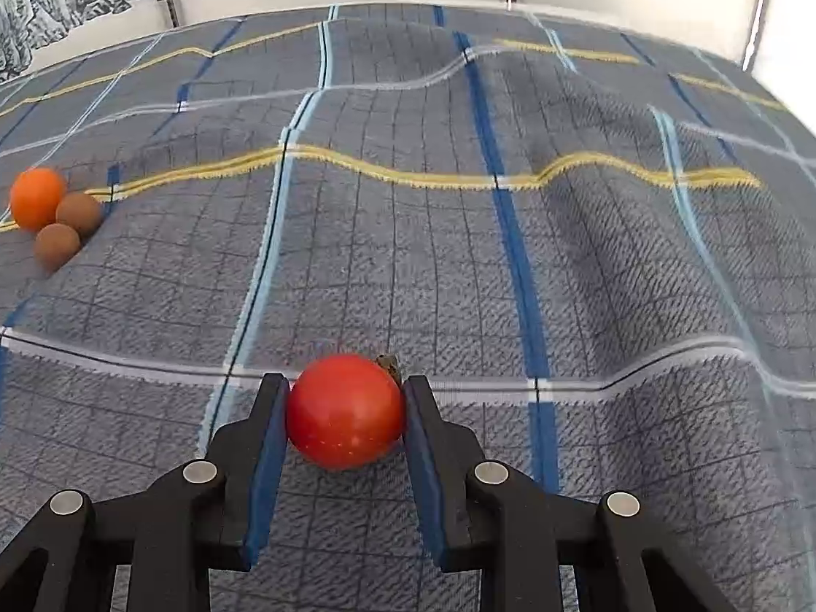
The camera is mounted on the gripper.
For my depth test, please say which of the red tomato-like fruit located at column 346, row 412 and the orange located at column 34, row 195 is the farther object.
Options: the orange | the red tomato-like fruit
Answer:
the orange
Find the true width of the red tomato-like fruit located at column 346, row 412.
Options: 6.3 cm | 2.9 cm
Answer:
2.9 cm
